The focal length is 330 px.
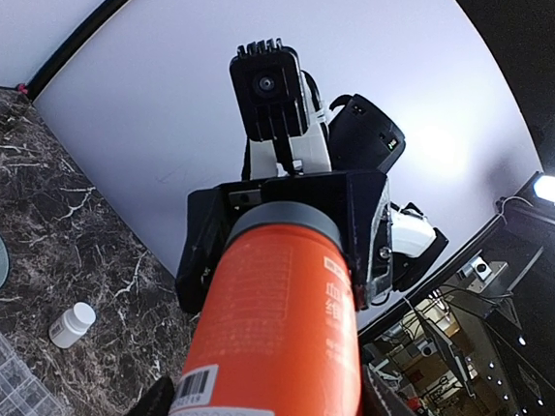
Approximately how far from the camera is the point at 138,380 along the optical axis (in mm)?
373

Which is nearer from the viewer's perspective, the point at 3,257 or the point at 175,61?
the point at 3,257

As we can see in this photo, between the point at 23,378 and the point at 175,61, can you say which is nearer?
the point at 23,378

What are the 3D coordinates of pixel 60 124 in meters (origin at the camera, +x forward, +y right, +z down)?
(0.659, -0.514, -0.204)

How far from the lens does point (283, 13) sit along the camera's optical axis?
644mm

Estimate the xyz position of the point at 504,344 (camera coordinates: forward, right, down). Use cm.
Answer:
(430.2, 378.4, 221.8)

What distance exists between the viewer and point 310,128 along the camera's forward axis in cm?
18.8

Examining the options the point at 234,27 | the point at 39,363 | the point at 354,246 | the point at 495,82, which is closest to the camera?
the point at 354,246

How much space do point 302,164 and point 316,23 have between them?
60.7cm

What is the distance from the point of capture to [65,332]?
29.3 centimetres

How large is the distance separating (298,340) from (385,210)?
11.6 centimetres

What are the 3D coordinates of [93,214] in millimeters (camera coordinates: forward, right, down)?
(553, -342, 10)

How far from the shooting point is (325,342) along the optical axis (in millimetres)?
78

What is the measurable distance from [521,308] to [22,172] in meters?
5.387

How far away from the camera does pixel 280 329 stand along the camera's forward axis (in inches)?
3.05

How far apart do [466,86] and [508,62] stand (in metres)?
2.323

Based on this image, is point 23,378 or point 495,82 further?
point 495,82

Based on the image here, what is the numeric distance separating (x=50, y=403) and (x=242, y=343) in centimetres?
31.8

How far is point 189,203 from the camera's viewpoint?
7.11 inches

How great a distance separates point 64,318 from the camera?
0.294m

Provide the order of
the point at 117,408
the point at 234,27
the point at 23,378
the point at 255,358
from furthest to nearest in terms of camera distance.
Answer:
the point at 234,27
the point at 117,408
the point at 23,378
the point at 255,358

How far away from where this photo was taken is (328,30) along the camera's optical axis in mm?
655

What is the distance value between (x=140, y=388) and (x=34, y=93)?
69.3 centimetres
